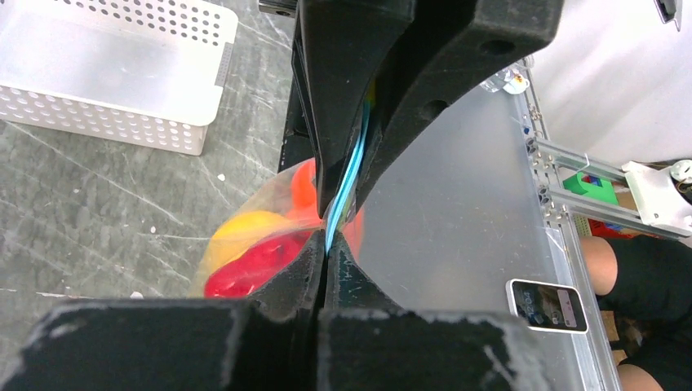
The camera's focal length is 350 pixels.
The point at [370, 230] is at a depth of 51.5 centimeters.
The point at [127, 112] appears at a camera distance of 38.2 centimeters.
The real-world distance between the point at [632, 322] and the point at [322, 72] is approximately 108.1 centimeters.
